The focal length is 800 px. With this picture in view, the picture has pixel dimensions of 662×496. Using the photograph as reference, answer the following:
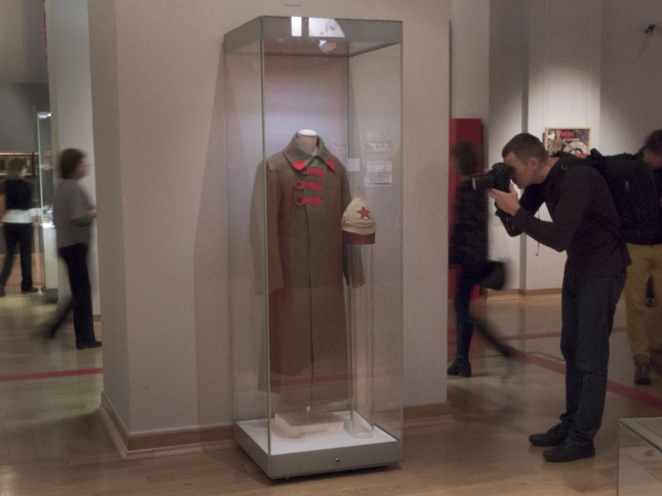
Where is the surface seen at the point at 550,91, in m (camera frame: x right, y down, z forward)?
(2.46, -1.76, 9.01)

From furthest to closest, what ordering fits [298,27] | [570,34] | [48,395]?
[570,34]
[48,395]
[298,27]

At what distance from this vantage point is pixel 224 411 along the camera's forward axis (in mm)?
4277

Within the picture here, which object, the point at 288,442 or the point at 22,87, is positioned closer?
the point at 288,442

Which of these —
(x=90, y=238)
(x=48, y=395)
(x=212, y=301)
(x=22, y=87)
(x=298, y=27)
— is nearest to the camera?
(x=298, y=27)

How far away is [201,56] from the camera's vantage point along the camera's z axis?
4077 mm

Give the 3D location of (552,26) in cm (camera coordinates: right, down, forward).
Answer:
(248, -247, 897)

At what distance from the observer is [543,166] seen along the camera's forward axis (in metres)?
3.99

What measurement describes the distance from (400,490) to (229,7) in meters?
2.53

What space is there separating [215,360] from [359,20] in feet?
6.20

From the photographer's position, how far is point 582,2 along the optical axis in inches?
353

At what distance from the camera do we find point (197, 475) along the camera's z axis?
12.6ft

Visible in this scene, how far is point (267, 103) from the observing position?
3556 mm

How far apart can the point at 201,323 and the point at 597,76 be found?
667cm

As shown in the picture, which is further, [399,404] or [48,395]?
[48,395]

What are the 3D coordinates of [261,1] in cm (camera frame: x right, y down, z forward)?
(-37, -129, 418)

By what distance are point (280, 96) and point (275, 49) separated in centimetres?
21

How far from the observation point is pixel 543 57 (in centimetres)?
896

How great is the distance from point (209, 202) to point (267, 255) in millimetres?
687

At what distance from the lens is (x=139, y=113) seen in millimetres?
3996

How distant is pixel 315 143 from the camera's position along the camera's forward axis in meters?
3.70

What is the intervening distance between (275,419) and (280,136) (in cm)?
130
